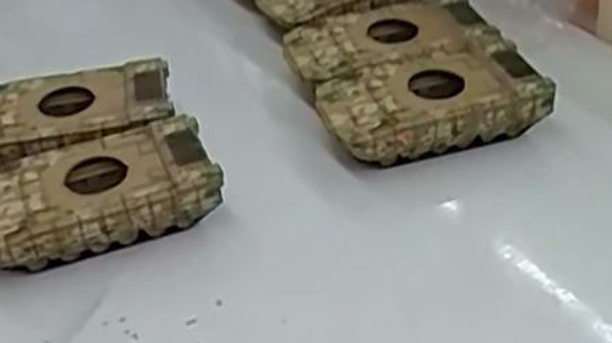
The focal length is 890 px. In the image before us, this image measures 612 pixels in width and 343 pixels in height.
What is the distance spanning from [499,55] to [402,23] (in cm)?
5.6

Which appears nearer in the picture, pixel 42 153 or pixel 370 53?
pixel 42 153

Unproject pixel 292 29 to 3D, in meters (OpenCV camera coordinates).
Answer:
(-0.007, -0.070, 0.438)

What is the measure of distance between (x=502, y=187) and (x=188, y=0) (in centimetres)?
26.3

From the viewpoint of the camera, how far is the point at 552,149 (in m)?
0.391

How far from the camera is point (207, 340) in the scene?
0.318 m

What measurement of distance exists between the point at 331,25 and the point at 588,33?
133 mm

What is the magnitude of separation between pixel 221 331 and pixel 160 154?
82 millimetres

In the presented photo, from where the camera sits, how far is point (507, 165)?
387 mm

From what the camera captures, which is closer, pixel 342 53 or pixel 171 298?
pixel 171 298

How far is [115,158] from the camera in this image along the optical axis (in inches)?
14.46

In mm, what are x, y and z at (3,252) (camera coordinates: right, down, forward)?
(-112, 30, 329)

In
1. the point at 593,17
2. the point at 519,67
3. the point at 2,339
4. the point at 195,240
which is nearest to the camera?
the point at 2,339

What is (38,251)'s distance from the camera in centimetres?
33.6

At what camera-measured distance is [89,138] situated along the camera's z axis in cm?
37.4

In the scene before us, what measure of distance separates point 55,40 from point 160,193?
0.344 metres

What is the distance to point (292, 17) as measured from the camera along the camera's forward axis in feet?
1.477

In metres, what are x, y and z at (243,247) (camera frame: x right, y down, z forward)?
(-0.025, 0.030, 0.351)

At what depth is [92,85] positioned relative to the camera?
402mm

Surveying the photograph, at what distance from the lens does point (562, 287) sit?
12.89 inches

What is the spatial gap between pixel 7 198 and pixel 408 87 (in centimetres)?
17.5

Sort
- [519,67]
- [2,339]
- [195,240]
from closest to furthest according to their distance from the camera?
[2,339] → [195,240] → [519,67]

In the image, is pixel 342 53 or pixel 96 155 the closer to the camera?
pixel 96 155
